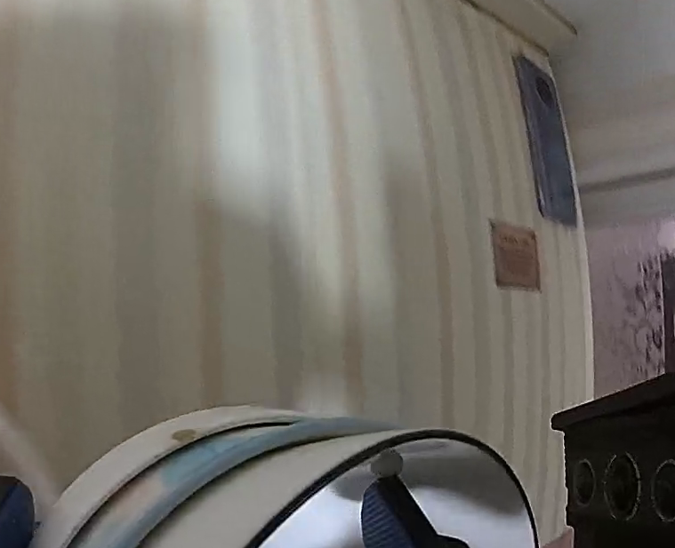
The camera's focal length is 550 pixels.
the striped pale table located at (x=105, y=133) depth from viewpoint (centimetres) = 21.1
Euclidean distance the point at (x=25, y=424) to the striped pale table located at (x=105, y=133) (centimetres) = 12.5
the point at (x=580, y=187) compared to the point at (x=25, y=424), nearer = point at (x=25, y=424)
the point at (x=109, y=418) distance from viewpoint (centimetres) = 19.9
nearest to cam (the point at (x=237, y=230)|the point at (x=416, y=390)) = point at (x=237, y=230)
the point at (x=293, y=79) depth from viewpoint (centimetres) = 28.4
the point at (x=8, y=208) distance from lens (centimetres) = 18.2
